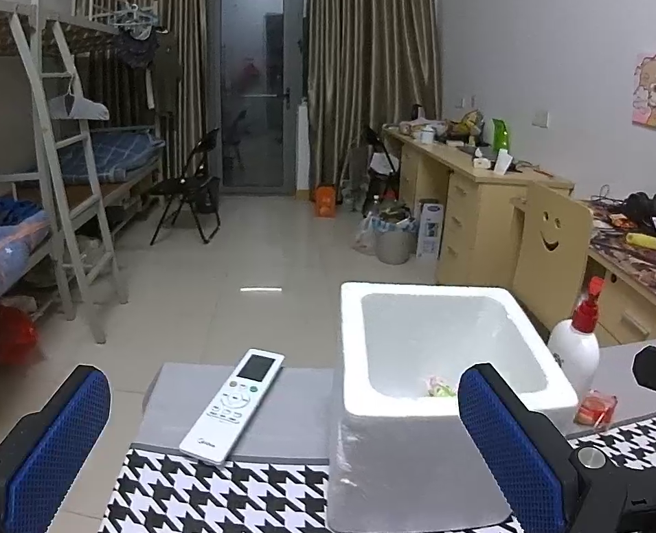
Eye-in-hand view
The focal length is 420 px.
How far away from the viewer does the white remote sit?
17.2 in
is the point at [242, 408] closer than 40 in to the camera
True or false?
true
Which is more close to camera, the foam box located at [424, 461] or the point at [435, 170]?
the foam box located at [424, 461]
